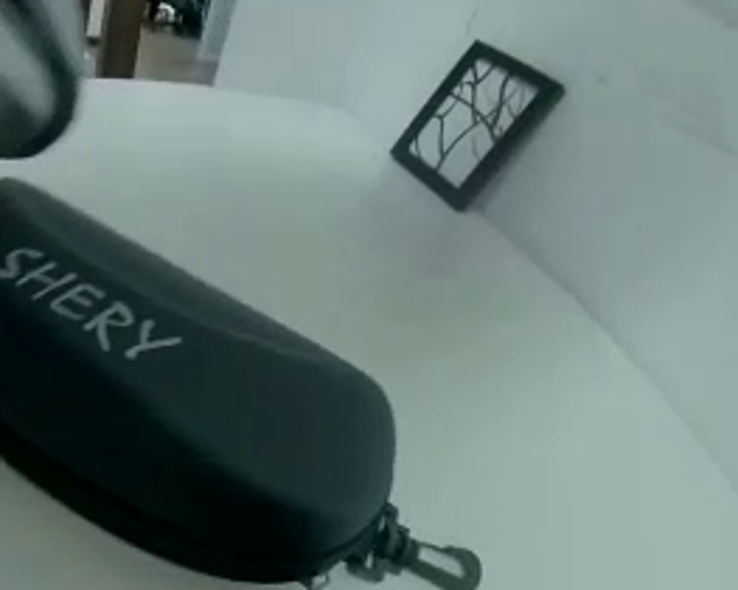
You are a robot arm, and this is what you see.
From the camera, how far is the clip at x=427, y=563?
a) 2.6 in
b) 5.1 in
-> b
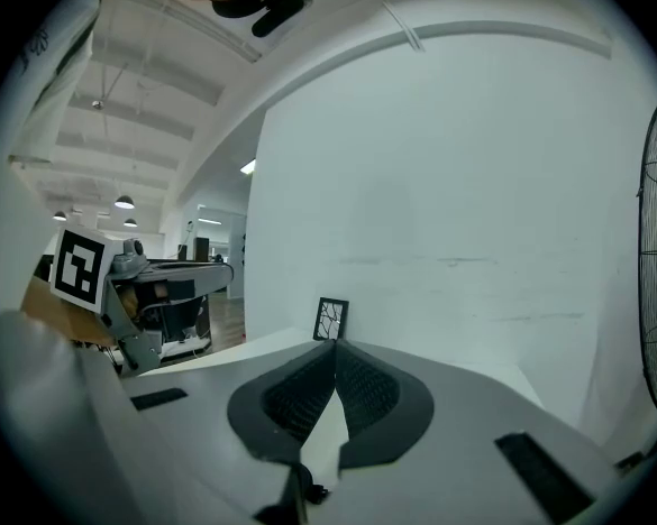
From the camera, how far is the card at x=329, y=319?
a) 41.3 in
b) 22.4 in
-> b
